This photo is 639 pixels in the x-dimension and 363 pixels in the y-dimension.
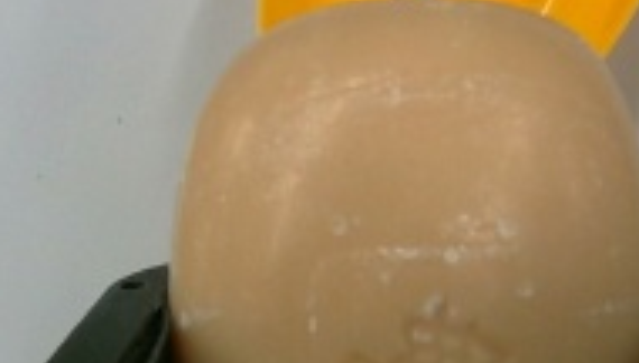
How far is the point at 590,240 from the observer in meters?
0.077

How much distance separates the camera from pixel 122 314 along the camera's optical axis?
0.285 ft

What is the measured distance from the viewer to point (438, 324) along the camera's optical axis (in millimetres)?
73

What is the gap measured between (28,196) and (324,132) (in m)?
0.170

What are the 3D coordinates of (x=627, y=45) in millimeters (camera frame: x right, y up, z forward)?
(82, 36, 197)

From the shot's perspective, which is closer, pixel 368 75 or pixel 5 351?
pixel 368 75

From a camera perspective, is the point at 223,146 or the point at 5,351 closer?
the point at 223,146

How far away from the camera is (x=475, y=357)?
0.072 metres

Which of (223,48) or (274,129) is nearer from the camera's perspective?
(274,129)

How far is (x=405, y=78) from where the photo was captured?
0.079 m

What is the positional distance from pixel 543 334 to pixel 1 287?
18.9 centimetres

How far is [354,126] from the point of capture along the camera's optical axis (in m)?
0.077

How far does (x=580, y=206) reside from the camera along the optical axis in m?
0.077

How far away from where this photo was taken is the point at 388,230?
74 mm

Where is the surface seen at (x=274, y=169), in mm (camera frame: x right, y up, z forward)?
(-5, 1, 78)

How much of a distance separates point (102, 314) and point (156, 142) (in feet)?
0.443

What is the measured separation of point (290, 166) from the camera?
0.254 ft

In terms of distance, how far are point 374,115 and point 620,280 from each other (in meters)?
0.033

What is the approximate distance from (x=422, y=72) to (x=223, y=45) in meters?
0.148

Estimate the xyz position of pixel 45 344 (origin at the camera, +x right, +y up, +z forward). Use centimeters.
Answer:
(-8.1, -4.8, 21.4)

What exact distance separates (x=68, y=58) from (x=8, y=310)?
7.8 centimetres
